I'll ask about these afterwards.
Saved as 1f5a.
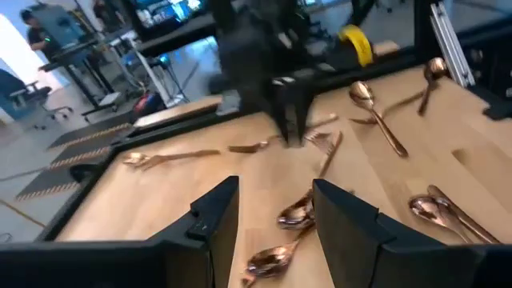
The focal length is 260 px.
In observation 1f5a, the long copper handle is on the right.
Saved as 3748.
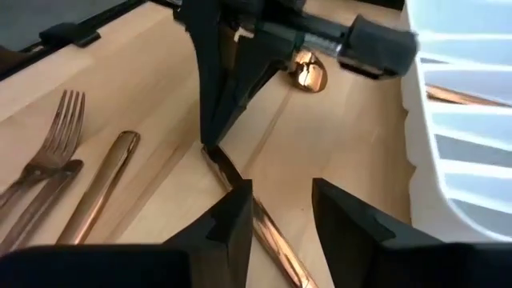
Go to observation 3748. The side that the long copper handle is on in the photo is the left.
